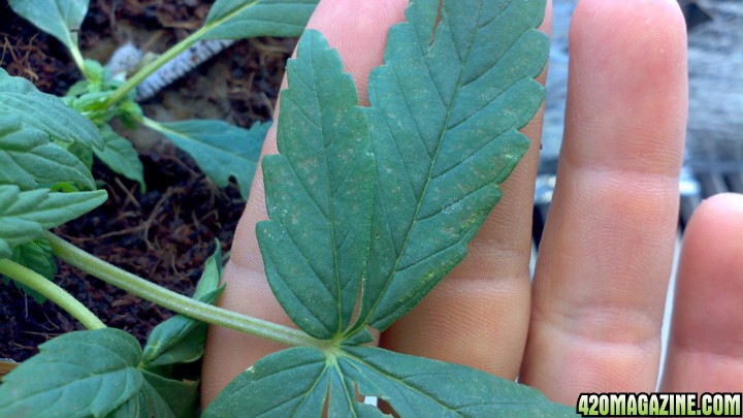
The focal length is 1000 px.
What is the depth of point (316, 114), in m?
0.138
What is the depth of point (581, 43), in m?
0.162
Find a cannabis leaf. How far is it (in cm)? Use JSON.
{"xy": [317, 193], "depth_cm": 13.7}
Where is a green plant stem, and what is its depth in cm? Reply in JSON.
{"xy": [176, 298], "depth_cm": 13.7}
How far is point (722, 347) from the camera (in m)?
0.173
